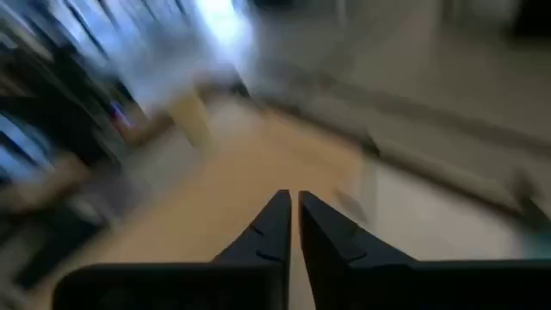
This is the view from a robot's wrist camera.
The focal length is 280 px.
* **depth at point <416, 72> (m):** 2.03
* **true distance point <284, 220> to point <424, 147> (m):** 1.72
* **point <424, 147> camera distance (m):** 1.58
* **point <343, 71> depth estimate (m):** 2.24
